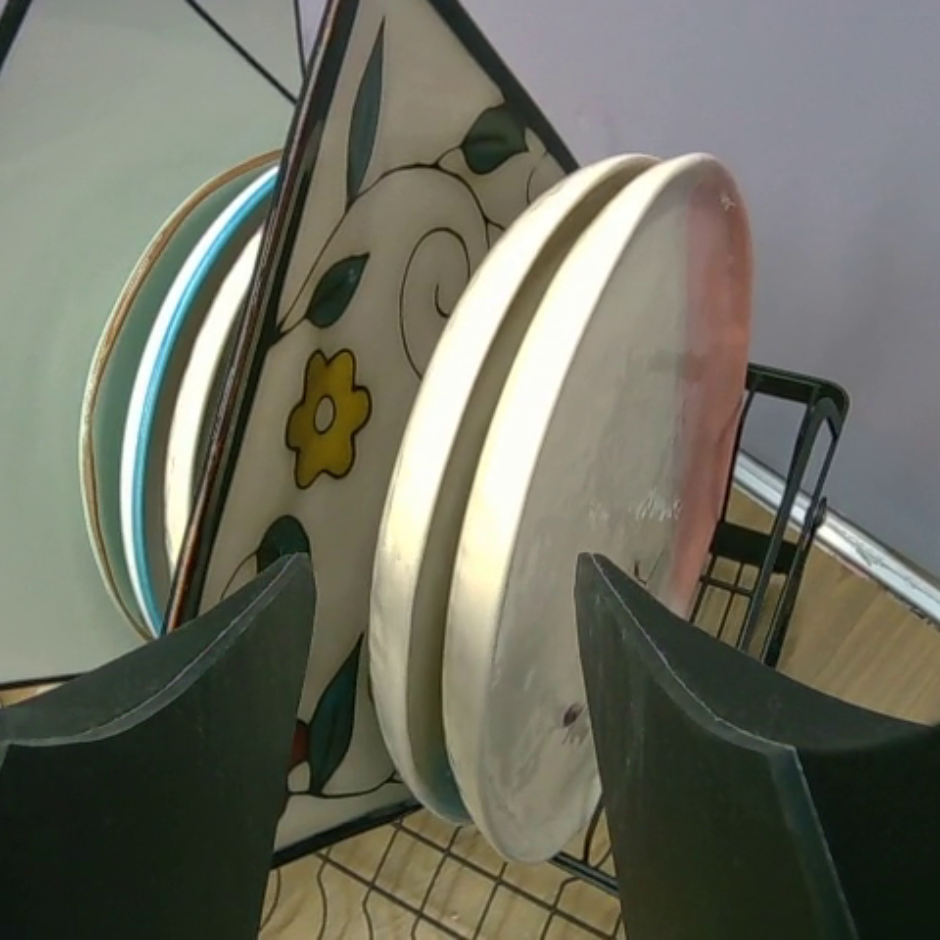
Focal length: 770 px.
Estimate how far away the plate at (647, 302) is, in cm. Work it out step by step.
True size ≈ 17.6 cm
Edges: (493, 843), (696, 156)
Apparent size = √((696 − 493)² + (843 − 156)²) = 716 px
Distance from the camera = focal length × true size / apparent size = 770 × 17.6 / 716 = 18.9 cm
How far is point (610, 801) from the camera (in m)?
0.115
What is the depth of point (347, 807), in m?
0.209
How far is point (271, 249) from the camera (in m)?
0.147
